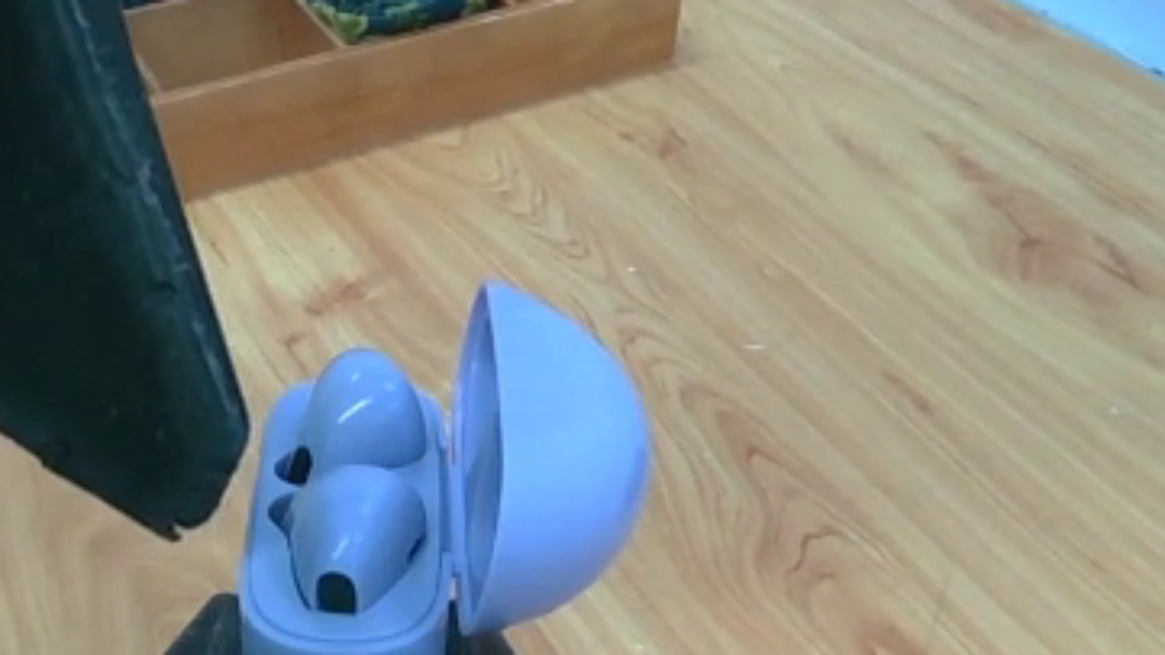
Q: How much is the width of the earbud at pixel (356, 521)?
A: 14 millimetres
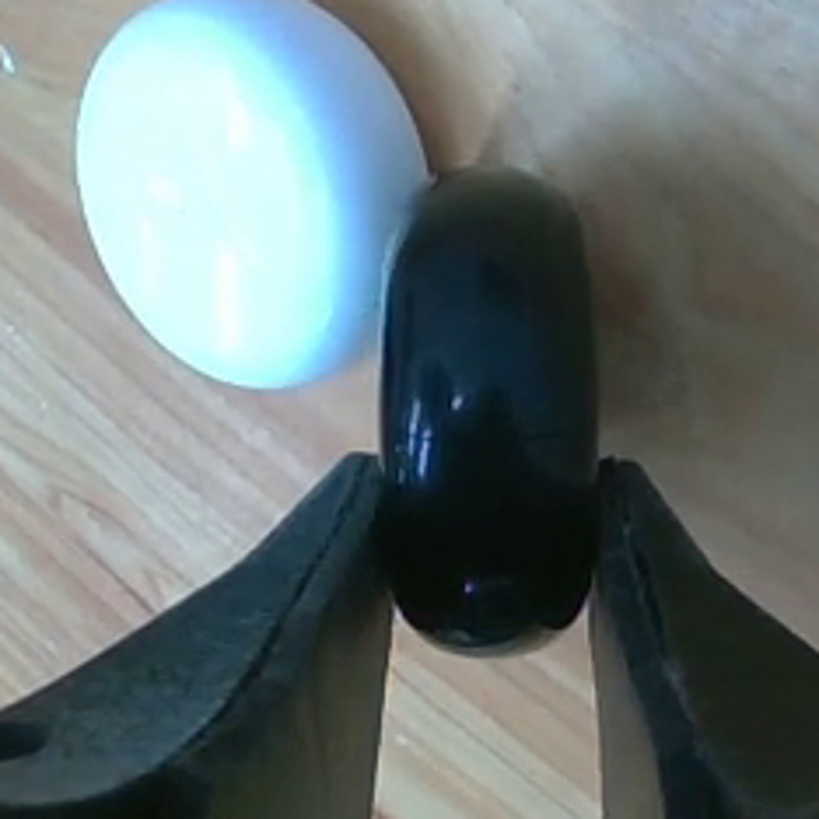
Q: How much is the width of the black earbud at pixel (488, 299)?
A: 19 millimetres
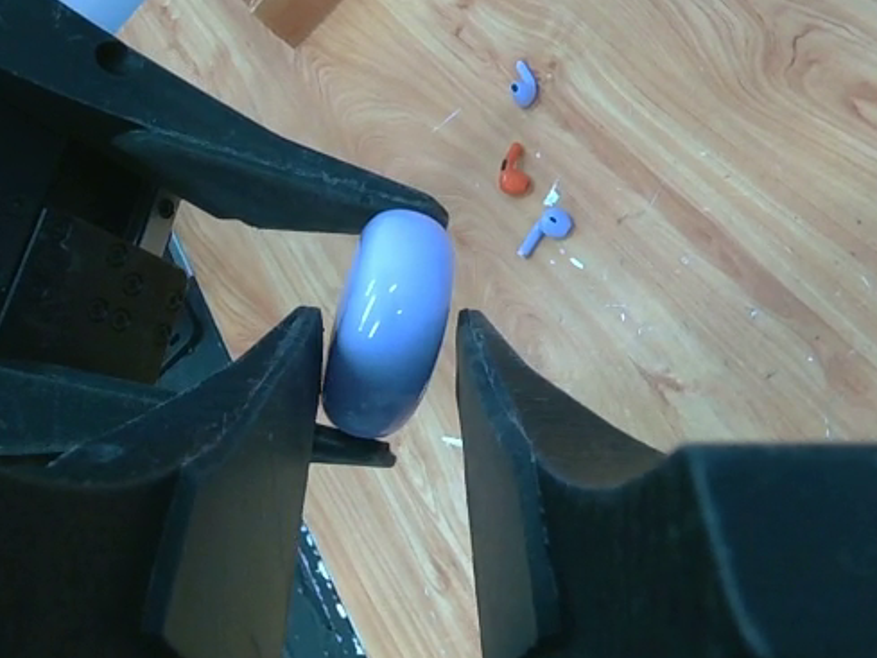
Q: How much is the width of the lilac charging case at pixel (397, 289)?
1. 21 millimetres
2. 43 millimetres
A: 1
